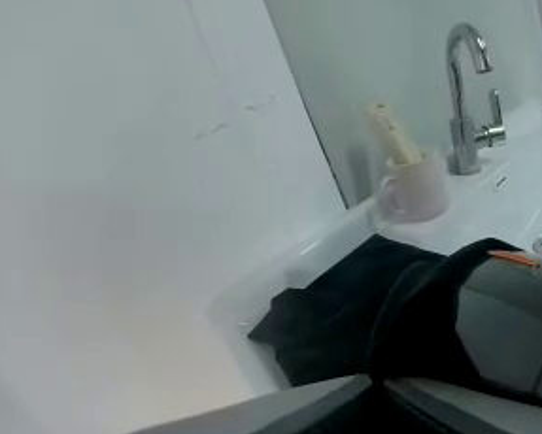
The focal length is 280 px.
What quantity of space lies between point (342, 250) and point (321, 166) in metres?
0.124

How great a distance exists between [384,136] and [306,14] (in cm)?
29.7

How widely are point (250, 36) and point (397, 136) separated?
0.249 metres

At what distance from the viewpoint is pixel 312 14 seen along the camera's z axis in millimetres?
494

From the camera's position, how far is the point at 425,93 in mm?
597

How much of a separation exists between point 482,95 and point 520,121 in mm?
153

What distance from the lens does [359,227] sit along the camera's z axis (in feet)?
1.337

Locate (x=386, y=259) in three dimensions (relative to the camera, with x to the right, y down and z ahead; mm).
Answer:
(145, 55, 342)

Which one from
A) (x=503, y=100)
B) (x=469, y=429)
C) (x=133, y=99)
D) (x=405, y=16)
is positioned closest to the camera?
(x=469, y=429)

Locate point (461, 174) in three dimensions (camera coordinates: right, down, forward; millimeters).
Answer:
(344, -87, 445)

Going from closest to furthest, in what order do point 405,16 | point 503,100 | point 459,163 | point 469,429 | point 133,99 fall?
point 469,429
point 133,99
point 459,163
point 405,16
point 503,100

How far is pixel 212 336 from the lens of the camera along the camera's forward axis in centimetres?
37.6

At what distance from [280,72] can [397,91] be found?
0.342 metres

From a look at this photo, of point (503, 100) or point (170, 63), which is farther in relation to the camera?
point (503, 100)

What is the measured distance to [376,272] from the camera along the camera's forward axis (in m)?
0.326

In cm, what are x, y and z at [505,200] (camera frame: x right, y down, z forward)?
(41.6, -3.8, 40.0)

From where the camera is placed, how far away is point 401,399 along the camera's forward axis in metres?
0.080

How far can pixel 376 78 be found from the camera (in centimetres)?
55.0

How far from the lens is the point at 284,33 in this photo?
483 millimetres

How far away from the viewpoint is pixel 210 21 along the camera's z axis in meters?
0.337

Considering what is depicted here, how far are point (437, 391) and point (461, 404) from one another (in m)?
0.013

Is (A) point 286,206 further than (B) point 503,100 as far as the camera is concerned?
No

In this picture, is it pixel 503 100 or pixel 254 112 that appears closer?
pixel 254 112
